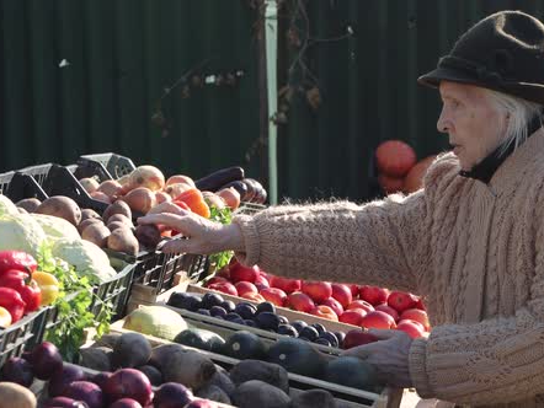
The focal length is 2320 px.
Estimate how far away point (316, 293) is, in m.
9.94
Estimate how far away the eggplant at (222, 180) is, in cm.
1131.2
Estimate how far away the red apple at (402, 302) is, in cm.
1018.0
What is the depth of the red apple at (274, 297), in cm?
968.0
